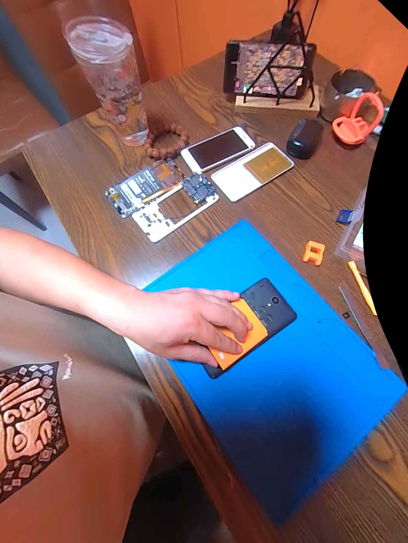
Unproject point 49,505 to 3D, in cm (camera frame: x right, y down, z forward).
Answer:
(-13.1, 19.8, 17.7)

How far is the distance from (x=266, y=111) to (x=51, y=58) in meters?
0.864

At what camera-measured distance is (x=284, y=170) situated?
388mm

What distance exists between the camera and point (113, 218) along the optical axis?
368mm

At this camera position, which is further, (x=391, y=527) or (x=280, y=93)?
(x=280, y=93)

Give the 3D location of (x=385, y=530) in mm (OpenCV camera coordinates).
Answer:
(197, 283, 228)

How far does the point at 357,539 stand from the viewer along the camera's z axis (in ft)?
0.743

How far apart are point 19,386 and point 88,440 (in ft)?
0.322

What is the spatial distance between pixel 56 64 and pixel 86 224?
2.809 ft

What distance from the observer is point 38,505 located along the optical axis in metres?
0.168

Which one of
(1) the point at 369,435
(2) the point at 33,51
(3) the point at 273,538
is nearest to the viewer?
(3) the point at 273,538

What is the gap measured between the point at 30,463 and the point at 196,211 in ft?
1.147

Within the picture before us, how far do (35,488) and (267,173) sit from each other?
1.587 feet

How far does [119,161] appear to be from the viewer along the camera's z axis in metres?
0.414

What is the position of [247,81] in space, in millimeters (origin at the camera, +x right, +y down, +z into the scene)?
(88, -382, 421)

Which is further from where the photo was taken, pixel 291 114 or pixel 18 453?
pixel 291 114

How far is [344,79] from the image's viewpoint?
0.415 metres

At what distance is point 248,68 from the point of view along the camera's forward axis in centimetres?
40.6

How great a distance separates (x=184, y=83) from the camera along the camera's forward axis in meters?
0.486

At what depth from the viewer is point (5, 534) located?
141 millimetres

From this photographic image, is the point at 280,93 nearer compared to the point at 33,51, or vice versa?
the point at 280,93

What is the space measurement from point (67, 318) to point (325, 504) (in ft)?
1.259

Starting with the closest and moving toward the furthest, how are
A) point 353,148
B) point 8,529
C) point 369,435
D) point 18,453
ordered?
point 8,529 < point 18,453 < point 369,435 < point 353,148
